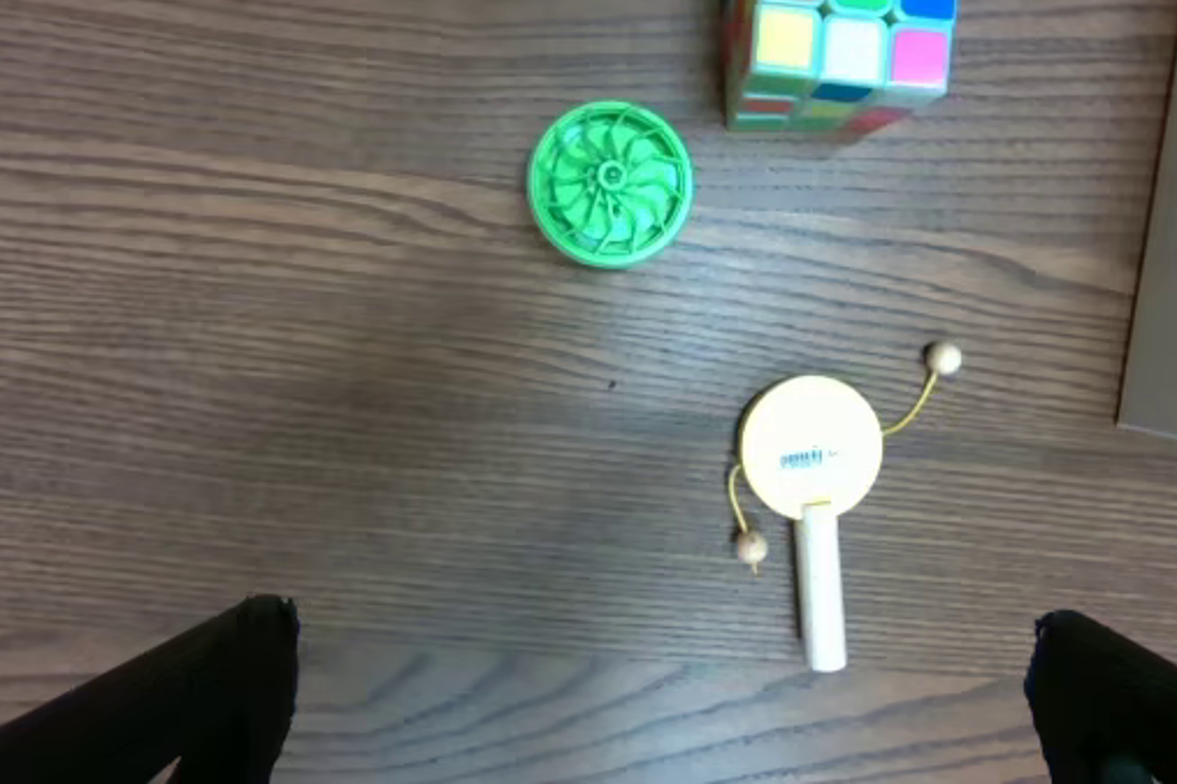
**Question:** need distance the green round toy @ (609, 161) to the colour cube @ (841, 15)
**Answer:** 7.8 centimetres or so.

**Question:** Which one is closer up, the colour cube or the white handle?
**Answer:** The colour cube is closer.

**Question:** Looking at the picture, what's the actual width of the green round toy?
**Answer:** About 5.1 centimetres, judging by the image.

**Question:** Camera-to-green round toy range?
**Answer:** It's about 23.2 centimetres away.

